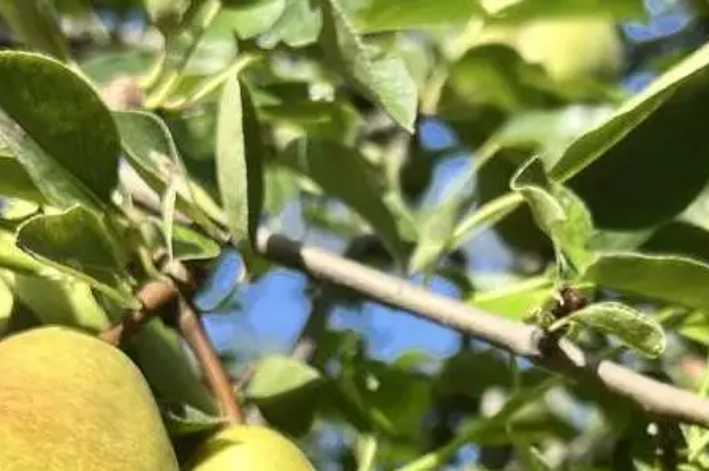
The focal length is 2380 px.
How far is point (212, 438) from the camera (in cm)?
50.0
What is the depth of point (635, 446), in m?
0.577
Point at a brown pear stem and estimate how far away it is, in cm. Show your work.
Location: (208, 361)
Opposite edges: (178, 297), (238, 422)
Span in the image = √((238 − 178)² + (422 − 297)²) = 139 px
Real span ≈ 3.0 cm
Depth = focal length × real span / span in the image = 2380 × 3.0 / 139 = 51.4 cm
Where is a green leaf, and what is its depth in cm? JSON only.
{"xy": [695, 290], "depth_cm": 51.3}
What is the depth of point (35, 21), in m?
0.583
